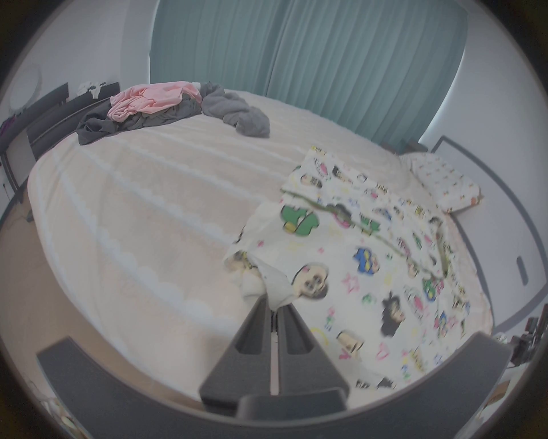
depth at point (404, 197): 39.8cm.
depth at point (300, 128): 53.3cm.
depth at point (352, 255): 17.4cm.
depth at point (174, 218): 15.2cm.
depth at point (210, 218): 16.6cm.
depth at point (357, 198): 28.2cm.
